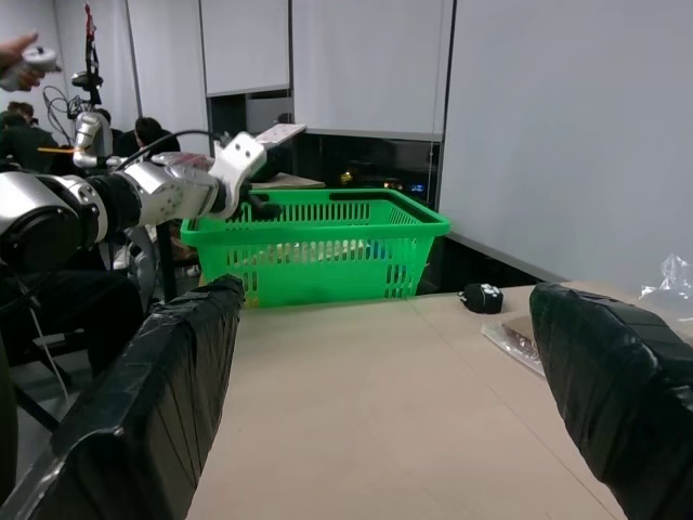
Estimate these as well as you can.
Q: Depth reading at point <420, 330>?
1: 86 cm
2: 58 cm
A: 2
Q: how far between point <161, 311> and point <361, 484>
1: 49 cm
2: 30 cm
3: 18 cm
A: 2
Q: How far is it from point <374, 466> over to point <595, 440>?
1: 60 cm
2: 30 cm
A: 2
